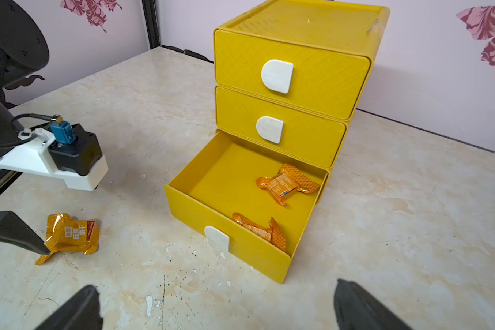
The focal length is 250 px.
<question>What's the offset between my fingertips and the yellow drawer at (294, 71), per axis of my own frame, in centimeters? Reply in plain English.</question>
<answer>Estimate: 8.7 centimeters to the right, 4.2 centimeters up and 24.3 centimeters forward.</answer>
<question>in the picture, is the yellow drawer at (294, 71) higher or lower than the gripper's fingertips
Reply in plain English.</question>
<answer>In the picture, the yellow drawer at (294, 71) appears higher than the gripper's fingertips.</answer>
